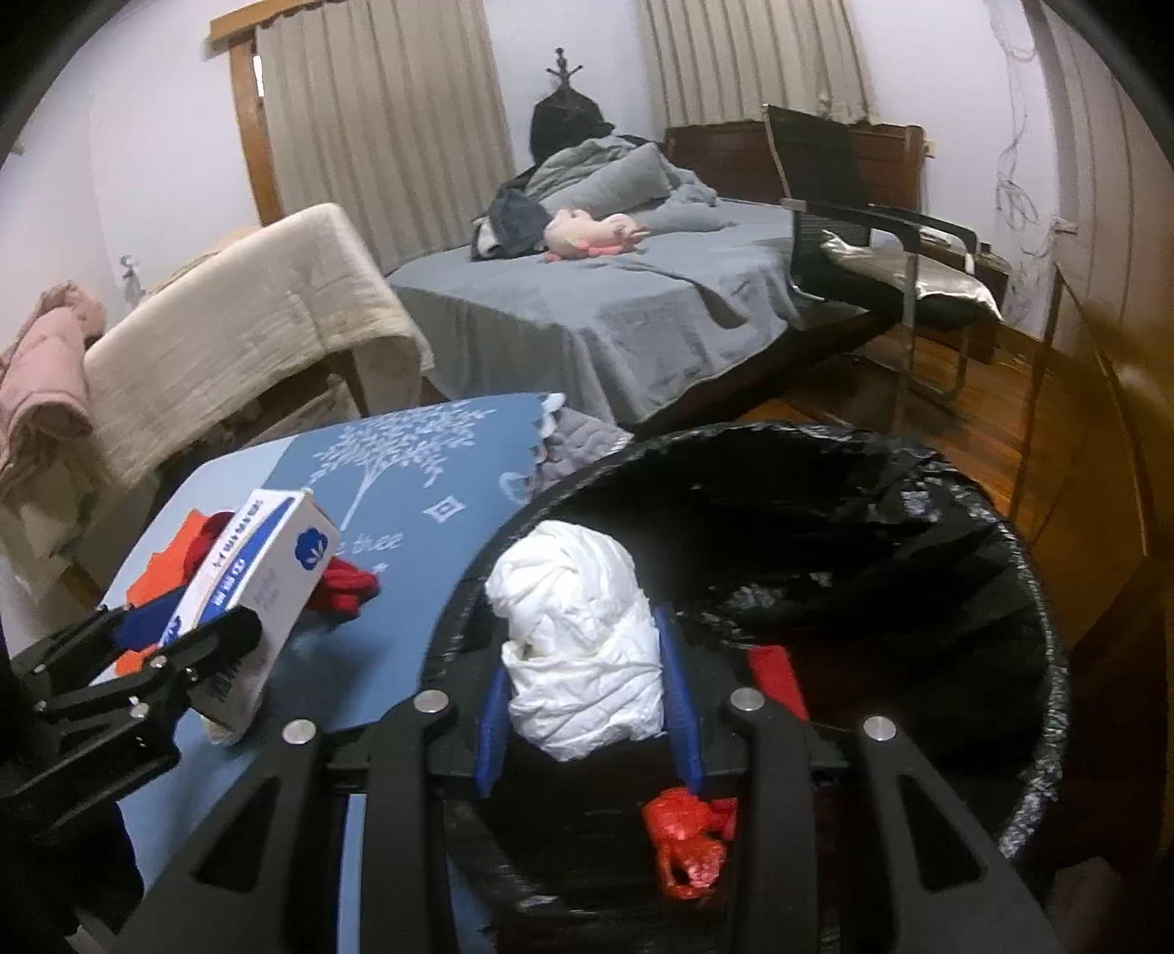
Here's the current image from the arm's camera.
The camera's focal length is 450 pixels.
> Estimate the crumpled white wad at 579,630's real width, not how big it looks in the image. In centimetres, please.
3.5 centimetres.
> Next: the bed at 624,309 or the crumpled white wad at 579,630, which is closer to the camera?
The crumpled white wad.
